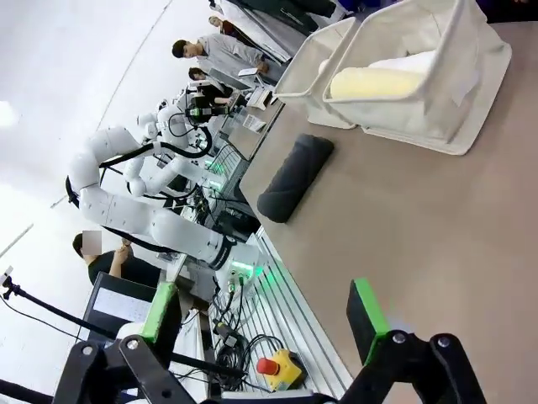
(1) Tell me how wide the grey towel near (294, 177) is. Answer in centimeters. Number only.
Solution: 7.7
(2) Which of the white towel near (408, 61) and the grey towel near (294, 177) is the camera farther from?
Solution: grey towel
(3) wondering how long the grey towel near (294, 177) is
Answer in centimeters. Number only.
Solution: 21.3
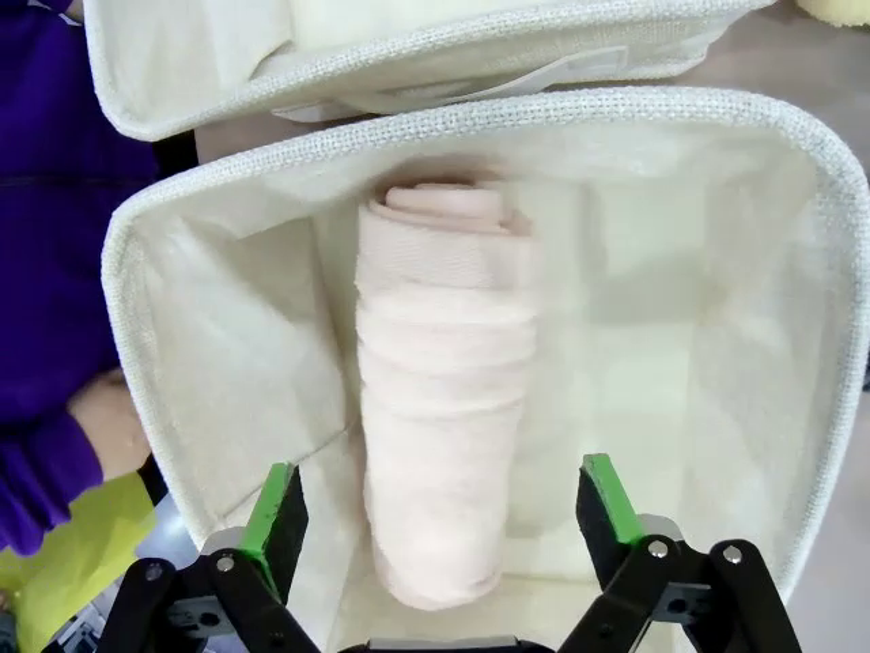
(4) Tell me how wide the pink towel is. Answer in centimeters. Number only.
Solution: 7.1
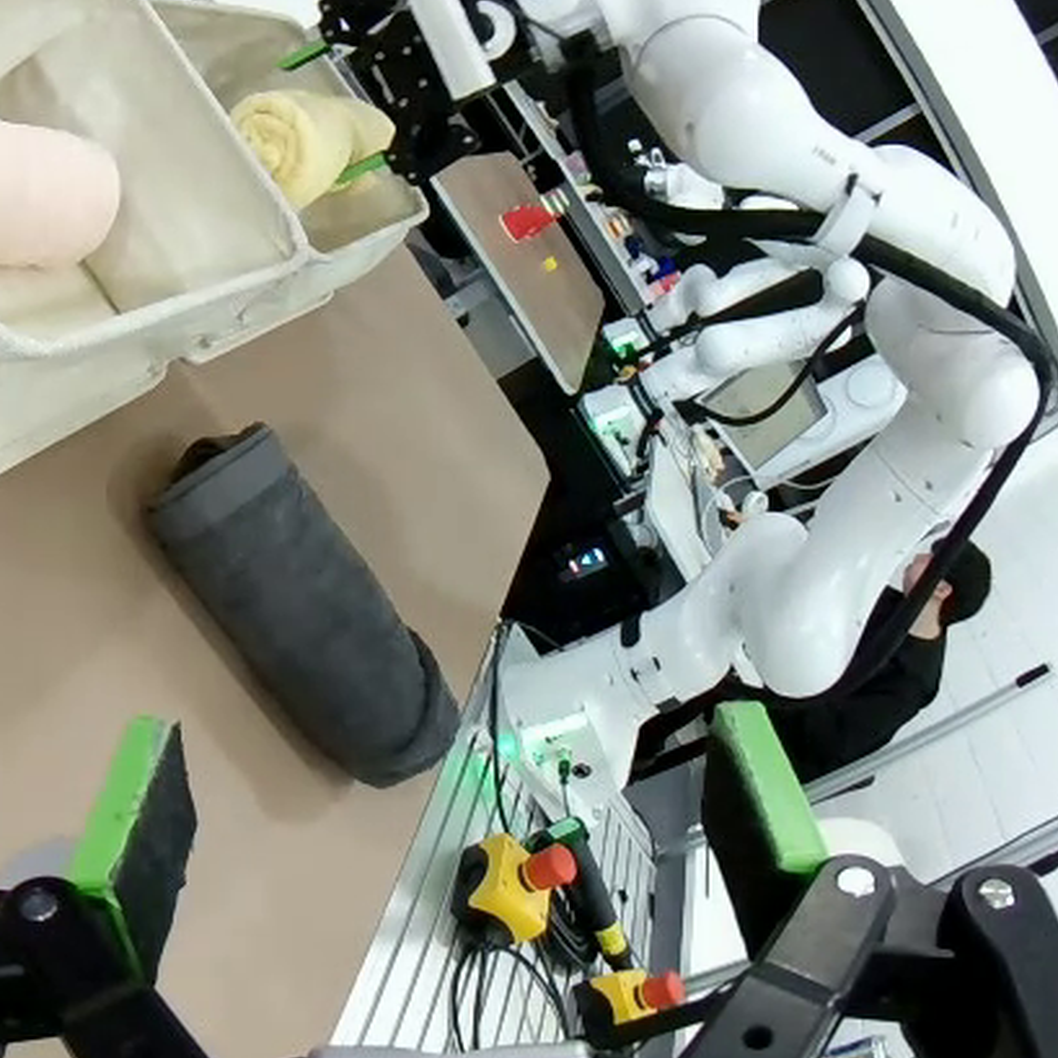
(5) Tell me how wide the dark grey towel near (306, 632) is. Answer in centimeters. Number only.
Solution: 8.8
